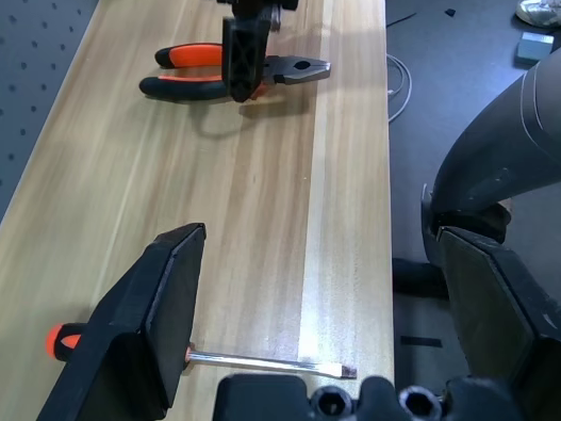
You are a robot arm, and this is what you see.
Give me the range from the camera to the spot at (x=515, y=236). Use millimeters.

823 mm

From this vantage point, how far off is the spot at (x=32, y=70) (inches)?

13.9 in

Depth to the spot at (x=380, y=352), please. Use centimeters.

22.5 cm

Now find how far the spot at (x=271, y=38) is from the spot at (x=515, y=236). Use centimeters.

69.3 cm

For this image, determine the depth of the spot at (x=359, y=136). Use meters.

0.297 m

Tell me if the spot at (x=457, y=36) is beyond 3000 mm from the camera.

No

